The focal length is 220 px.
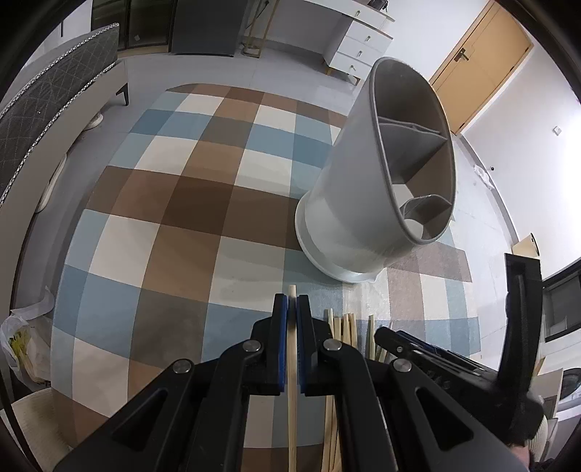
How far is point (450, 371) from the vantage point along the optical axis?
0.09 metres

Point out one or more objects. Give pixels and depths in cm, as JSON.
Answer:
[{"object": "checked tabletop", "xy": [189, 203], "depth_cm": 20.7}, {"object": "grey holder", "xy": [378, 203], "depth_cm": 12.1}]

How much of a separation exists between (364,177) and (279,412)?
190 mm

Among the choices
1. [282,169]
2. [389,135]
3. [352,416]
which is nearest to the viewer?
[352,416]

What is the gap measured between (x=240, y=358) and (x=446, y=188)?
199 mm

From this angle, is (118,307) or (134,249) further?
(134,249)

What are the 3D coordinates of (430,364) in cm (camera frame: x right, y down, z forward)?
(7.9, 6.6, 9.5)

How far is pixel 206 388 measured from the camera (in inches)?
2.39

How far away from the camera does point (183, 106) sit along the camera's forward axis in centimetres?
26.6

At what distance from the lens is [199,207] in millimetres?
209

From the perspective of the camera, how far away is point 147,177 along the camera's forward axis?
20.3cm

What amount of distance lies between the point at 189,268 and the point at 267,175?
0.453 ft

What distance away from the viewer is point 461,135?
6.912ft

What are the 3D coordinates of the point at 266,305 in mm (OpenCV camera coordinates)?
(-20, 50, 190)

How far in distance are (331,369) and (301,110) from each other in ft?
1.29

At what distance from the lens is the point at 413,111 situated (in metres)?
0.14

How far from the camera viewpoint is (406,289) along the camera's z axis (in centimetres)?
24.7
